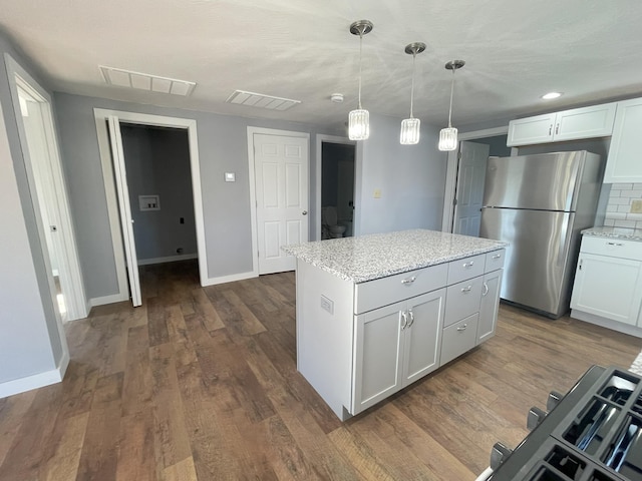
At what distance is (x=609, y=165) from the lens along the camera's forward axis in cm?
268

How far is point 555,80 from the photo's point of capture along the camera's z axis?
237 cm

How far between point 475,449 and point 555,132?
123 inches

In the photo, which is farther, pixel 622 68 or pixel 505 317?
pixel 505 317

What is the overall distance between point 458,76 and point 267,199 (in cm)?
268

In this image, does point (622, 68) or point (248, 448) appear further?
point (622, 68)

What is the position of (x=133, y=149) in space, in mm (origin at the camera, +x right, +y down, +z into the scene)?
(-2957, -1435, 4441)

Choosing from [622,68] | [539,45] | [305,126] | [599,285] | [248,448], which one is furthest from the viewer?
[305,126]

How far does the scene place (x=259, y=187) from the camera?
3936mm

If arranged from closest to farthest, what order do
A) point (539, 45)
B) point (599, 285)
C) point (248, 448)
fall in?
point (248, 448) → point (539, 45) → point (599, 285)

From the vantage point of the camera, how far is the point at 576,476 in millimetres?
395

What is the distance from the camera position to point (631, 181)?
100 inches

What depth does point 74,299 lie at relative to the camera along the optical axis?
2.81 m

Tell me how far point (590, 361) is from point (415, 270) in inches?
71.0

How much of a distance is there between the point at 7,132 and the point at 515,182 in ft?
13.5

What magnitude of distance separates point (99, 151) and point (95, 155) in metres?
0.06

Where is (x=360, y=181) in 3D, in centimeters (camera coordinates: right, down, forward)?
(50, -74, 352)

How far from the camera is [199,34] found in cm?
168

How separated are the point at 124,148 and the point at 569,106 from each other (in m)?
5.93

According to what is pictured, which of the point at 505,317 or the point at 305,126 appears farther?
the point at 305,126

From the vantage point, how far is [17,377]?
1812 millimetres

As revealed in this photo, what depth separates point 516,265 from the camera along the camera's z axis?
3.08m

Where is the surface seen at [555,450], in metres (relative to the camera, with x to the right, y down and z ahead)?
(0.36, 0.32, 0.43)
